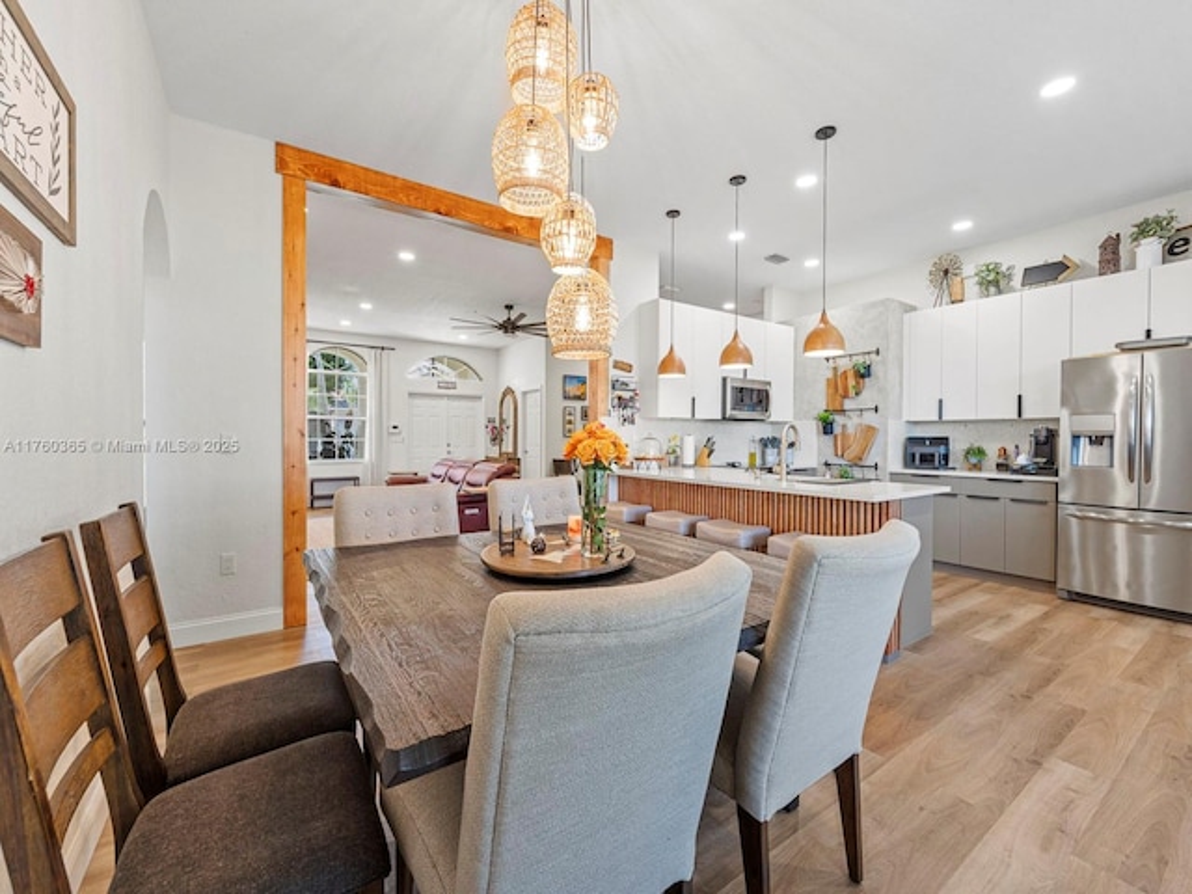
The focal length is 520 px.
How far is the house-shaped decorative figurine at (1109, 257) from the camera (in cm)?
396.6
